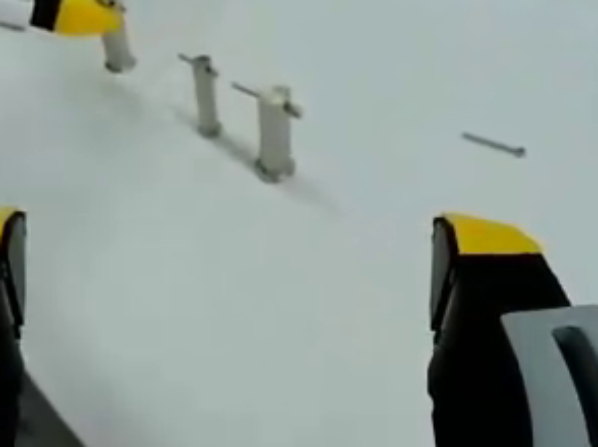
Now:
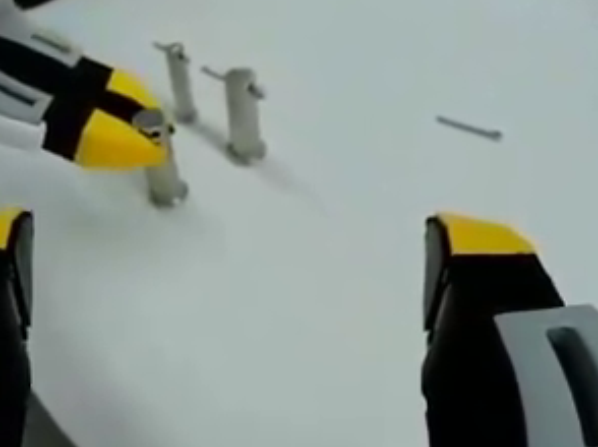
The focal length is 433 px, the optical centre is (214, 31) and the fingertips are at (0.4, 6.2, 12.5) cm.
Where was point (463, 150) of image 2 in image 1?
[485, 165]
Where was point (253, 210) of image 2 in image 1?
[274, 222]
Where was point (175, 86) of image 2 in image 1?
[201, 99]
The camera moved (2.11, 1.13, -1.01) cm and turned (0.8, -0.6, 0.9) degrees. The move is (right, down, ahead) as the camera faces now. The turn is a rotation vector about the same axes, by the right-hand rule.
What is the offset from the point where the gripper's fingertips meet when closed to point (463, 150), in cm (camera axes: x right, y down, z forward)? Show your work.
In image 1: (485, 165)
Lens distortion: too large to triangulate
Depth by eye ≈ 25.4 cm
Right of the camera ≈ 17.1 cm
Down from the camera ≈ 8.2 cm
Offset = (right, down, depth) - fingertips = (17.1, 8.2, 25.4) - (0.4, 6.2, 12.5) = (16.7, 2.0, 12.9) cm
Would closing now pinch that exact spot? no
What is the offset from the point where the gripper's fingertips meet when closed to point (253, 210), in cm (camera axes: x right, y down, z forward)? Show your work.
In image 1: (274, 222)
Lens distortion: too large to triangulate
Depth by eye ≈ 24.2 cm
Right of the camera ≈ 2.3 cm
Down from the camera ≈ 10.6 cm
Offset = (right, down, depth) - fingertips = (2.3, 10.6, 24.2) - (0.4, 6.2, 12.5) = (1.9, 4.4, 11.7) cm
Would closing now pinch that exact spot? no
